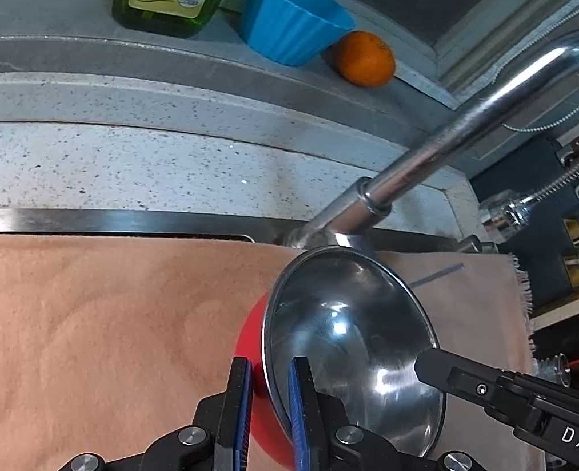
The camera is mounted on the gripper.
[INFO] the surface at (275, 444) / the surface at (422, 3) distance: 52.9 cm
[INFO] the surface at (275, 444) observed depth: 11.1 cm
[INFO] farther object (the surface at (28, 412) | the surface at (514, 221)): The surface at (514, 221)
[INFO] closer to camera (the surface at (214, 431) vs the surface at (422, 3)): The surface at (214, 431)
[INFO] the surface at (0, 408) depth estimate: 11.5 cm
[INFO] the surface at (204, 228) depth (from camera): 27.2 cm
